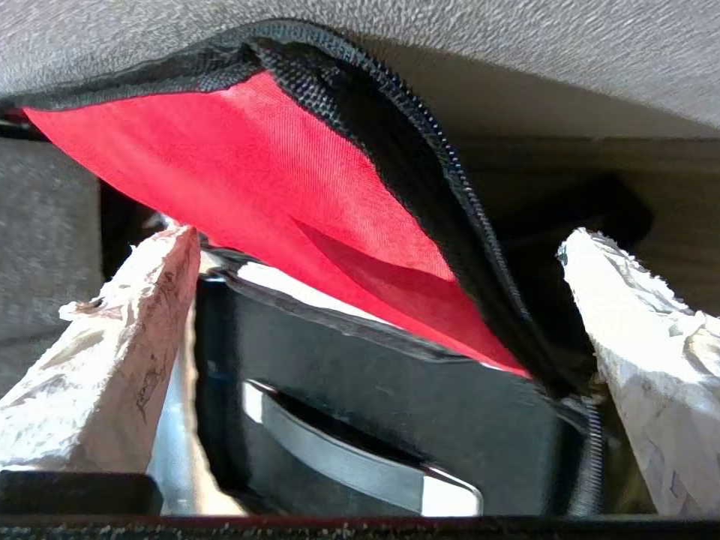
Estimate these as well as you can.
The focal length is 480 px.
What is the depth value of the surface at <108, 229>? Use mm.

673 millimeters

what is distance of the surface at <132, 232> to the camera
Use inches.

27.5 inches

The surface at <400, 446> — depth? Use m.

0.283 meters

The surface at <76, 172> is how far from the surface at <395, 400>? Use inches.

22.0 inches

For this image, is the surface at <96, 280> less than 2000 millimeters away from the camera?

yes

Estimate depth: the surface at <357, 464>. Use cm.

28.7 centimeters

